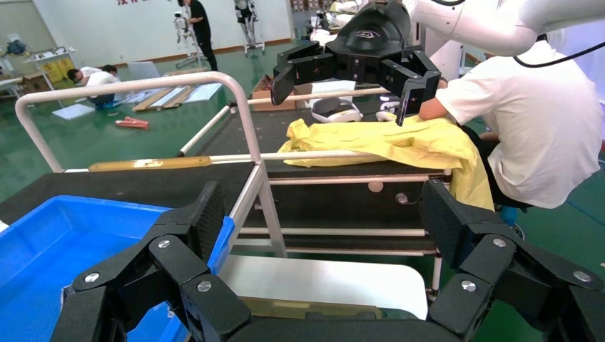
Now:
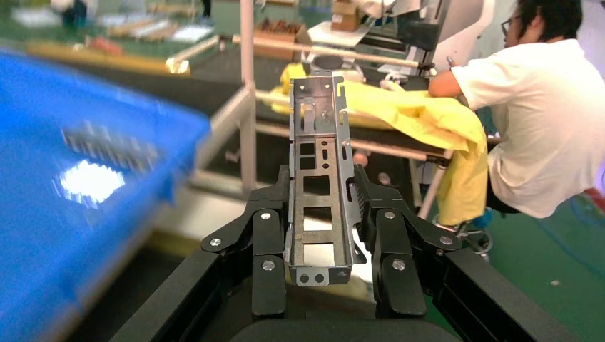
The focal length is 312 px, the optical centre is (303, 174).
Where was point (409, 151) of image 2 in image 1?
[411, 175]
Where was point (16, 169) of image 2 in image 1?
hidden
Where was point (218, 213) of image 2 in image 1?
[253, 271]
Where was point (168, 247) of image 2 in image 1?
hidden
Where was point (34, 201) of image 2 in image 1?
hidden
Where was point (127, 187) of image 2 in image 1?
hidden
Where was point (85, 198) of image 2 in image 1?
hidden
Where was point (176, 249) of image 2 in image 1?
hidden
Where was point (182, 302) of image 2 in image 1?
on the gripper
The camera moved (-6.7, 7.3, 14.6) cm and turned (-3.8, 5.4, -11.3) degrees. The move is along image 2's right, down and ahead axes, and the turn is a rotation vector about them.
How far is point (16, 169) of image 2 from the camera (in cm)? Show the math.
Same point in image 1: hidden, so can't triangulate
Depth by eye ≈ 34.0 cm
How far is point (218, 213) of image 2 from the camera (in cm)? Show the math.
Same point in image 1: (253, 271)
Lens distortion: small
Corrected for the turn = (253, 271) rotated by (3.8, -5.4, 11.3) degrees = (207, 236)
Parallax in y = 236 − 213 = 23 px
Pixels from centre = 236 − 174 = 62 px
Depth = (focal length × move down − pixels from centre × move ahead) ÷ parallax = (312 × 7.3 − 62 × 14.6) ÷ 23 = (2277.6 − 905.2) ÷ 23 = 1372.4 ÷ 23 = 59.7 cm
